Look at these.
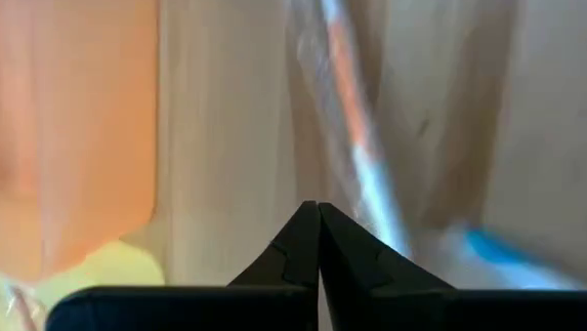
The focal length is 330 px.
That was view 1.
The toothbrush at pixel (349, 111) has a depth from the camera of 15.0 centimeters.
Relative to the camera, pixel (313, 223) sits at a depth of 8.7 centimeters.
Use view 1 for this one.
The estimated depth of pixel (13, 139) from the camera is 24.6 centimeters.
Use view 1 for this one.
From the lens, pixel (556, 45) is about 12.0 centimeters away.
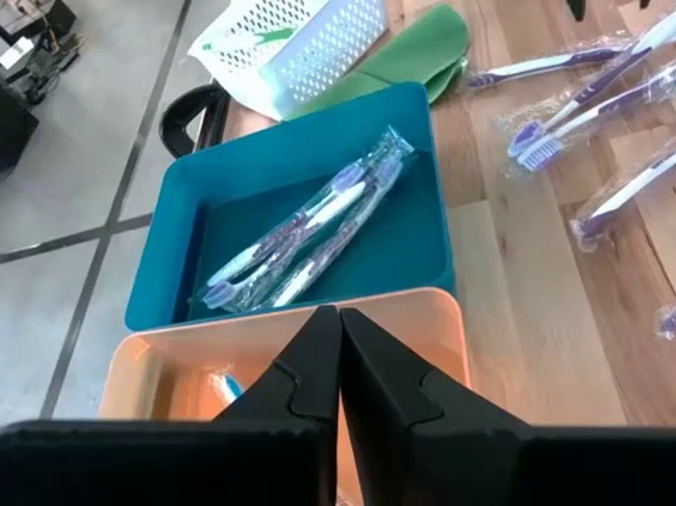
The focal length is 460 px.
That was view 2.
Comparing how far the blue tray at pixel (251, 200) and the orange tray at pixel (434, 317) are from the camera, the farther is the blue tray.
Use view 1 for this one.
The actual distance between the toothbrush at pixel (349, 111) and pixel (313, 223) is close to 7.7 centimeters.
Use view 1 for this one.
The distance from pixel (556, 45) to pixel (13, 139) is 33.5 centimeters.
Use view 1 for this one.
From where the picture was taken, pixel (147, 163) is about 19.7 centimeters away.
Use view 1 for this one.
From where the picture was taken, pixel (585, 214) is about 12.1 centimeters away.
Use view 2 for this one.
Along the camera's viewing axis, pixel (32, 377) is 183.0 centimeters out.
